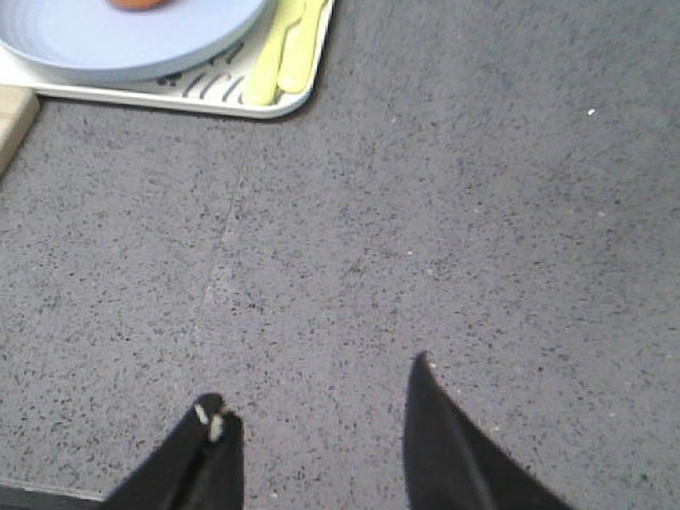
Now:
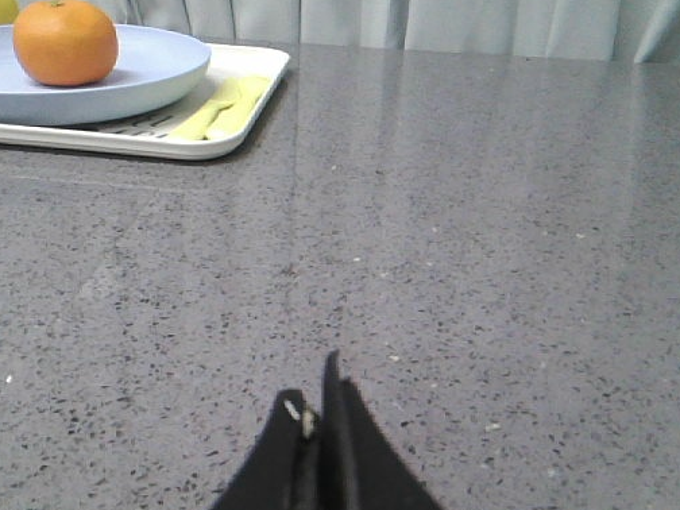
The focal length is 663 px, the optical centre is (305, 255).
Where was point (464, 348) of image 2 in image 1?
[485, 353]
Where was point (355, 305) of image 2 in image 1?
[406, 307]
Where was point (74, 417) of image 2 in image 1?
hidden
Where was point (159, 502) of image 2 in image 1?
[284, 487]
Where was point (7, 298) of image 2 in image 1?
[155, 305]
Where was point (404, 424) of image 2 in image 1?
hidden
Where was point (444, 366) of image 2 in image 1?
[468, 371]
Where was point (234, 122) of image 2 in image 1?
[301, 64]
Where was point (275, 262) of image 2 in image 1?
[346, 257]
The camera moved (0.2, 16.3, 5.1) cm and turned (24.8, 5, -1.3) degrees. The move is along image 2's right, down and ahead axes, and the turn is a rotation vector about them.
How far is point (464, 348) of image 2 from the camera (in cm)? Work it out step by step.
Match in image 1: (485, 353)
Lens distortion: small
Corrected for the turn = (485, 353) rotated by (-24.8, -5, 1.3) degrees = (444, 687)
Disparity in y = 687 - 348 = 339 px
Pixels from centre = 687 - 255 = 432 px
Depth = (focal length * move down - pixels from centre * move ahead) / disparity = (663 * 16.3 - 432 * 5.1) / 339 = (10806.9 - 2203.2) / 339 = 8603.7 / 339 = 25.4 cm
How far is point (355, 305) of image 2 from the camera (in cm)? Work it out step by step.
Match in image 1: (406, 307)
Lens distortion: small
Corrected for the turn = (406, 307) rotated by (-24.8, -5, 1.3) degrees = (352, 627)
Disparity in y = 627 - 305 = 322 px
Pixels from centre = 627 - 255 = 372 px
Depth = (focal length * move down - pixels from centre * move ahead) / disparity = (663 * 16.3 - 372 * 5.1) / 322 = (10806.9 - 1897.2) / 322 = 8909.7 / 322 = 27.7 cm
